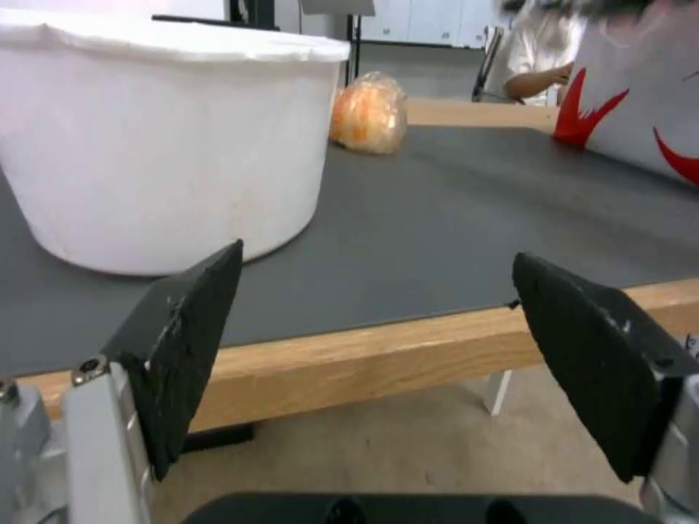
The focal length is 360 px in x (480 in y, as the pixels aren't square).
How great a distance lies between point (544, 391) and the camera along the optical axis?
51.94 inches

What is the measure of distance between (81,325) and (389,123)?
1.082 ft

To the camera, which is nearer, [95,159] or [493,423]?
[95,159]

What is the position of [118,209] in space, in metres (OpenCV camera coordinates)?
(-0.123, -0.022, 0.189)

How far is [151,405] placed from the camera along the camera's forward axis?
0.078 m

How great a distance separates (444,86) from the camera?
10.345 ft

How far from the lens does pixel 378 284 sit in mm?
227

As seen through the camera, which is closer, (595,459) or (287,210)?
(287,210)

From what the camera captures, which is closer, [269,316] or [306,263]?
[269,316]

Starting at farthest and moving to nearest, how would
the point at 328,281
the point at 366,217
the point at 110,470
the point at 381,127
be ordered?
the point at 381,127
the point at 366,217
the point at 328,281
the point at 110,470

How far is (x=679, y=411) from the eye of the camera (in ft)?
0.240

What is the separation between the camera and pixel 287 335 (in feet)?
0.607

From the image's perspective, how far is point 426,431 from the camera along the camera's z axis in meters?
1.147

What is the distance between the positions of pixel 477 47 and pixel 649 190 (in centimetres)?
295.3

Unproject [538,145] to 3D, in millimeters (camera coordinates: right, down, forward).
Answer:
(294, -136, 545)

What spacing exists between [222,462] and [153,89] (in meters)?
1.023

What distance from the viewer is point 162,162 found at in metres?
0.182

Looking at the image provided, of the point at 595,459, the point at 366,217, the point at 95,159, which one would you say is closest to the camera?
the point at 95,159

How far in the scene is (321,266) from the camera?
0.239 meters

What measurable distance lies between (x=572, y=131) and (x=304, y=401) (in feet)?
1.886

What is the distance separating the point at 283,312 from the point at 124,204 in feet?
0.312

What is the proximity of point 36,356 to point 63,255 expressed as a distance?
0.066m

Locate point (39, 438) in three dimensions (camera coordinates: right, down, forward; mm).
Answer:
(-65, 28, 74)
